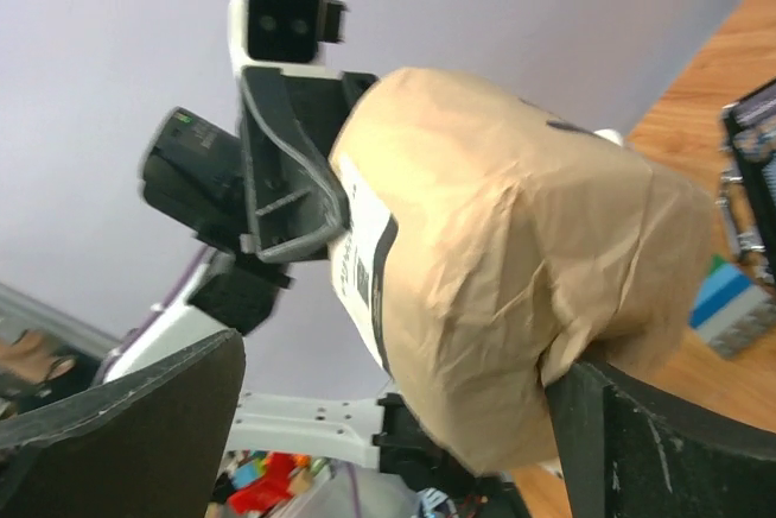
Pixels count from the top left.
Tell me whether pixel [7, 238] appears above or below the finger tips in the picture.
Above.
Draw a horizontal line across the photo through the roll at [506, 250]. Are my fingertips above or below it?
Below.
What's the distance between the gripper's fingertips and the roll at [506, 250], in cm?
~4.9 cm.
